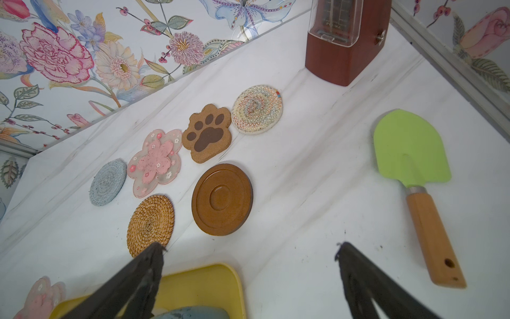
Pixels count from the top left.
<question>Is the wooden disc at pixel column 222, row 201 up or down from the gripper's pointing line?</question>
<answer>down</answer>
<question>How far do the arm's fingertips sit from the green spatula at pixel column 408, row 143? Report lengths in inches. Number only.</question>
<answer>10.1</answer>
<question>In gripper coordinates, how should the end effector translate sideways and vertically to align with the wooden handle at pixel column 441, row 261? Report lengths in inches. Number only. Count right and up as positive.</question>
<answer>[6.9, -2.7]</answer>
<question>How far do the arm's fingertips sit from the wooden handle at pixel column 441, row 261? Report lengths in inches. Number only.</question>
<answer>7.6</answer>
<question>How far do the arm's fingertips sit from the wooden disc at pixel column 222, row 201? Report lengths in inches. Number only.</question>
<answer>8.1</answer>
